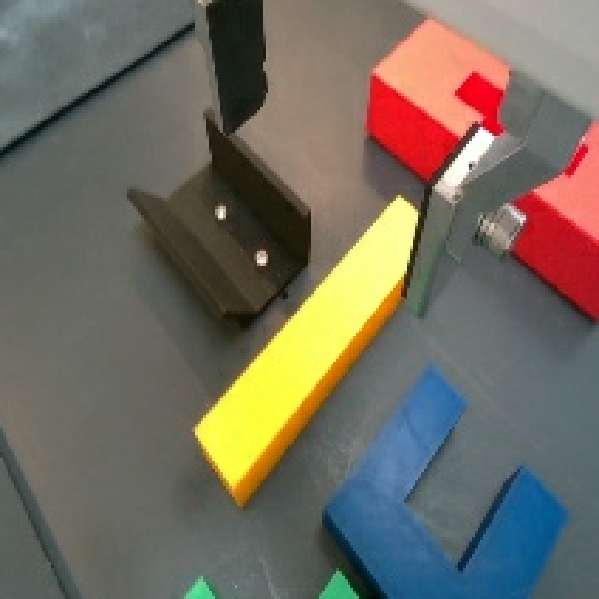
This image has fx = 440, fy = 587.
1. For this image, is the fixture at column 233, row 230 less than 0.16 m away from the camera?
No.
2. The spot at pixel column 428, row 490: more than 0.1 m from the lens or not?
Yes.
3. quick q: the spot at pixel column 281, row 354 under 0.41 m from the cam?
Yes.
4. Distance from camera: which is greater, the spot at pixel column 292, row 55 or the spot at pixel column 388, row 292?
The spot at pixel column 292, row 55.
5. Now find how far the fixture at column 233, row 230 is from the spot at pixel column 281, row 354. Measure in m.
0.11 m.
